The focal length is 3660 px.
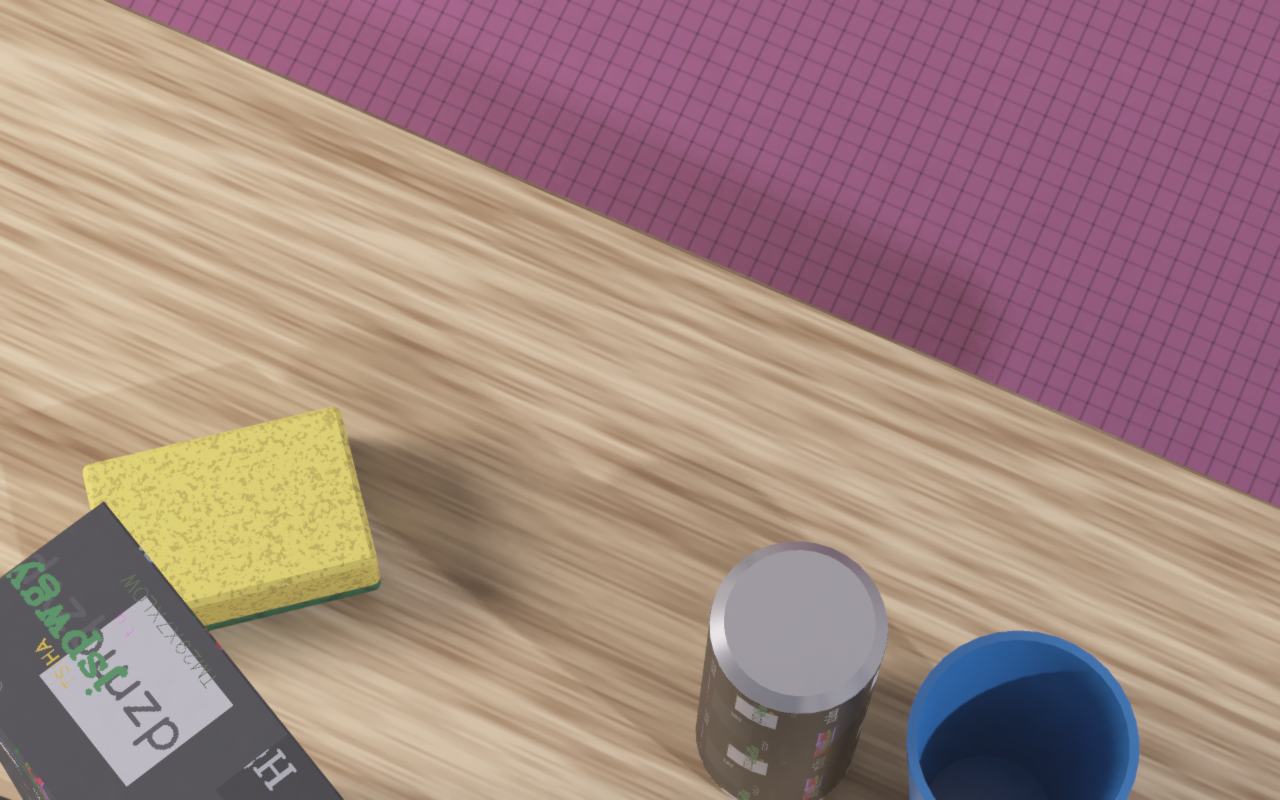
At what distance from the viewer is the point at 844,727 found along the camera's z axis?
1.114 metres

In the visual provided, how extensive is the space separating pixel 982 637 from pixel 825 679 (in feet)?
0.201

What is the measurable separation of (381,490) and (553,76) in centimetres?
95.1

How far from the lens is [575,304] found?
1259 mm

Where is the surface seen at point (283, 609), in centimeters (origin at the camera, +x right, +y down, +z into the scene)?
(-11.8, 7.0, 121.5)

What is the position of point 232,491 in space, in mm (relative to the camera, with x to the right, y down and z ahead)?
(-134, 30, 1200)

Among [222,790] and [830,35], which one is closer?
[222,790]

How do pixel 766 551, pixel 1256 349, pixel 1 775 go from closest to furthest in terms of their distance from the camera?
pixel 766 551 → pixel 1 775 → pixel 1256 349

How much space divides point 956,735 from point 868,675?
4.18 inches

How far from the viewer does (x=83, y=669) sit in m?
0.924

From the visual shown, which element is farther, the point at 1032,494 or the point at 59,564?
the point at 1032,494

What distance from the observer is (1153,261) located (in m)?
2.126

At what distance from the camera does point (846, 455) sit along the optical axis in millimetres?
1242

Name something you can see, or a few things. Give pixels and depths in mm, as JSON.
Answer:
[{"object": "sponge", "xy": [248, 517], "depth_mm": 1197}]

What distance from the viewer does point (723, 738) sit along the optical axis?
3.746ft

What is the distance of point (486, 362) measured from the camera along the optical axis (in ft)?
4.105

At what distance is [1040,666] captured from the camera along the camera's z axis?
1128 mm

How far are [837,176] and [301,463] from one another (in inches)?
38.41
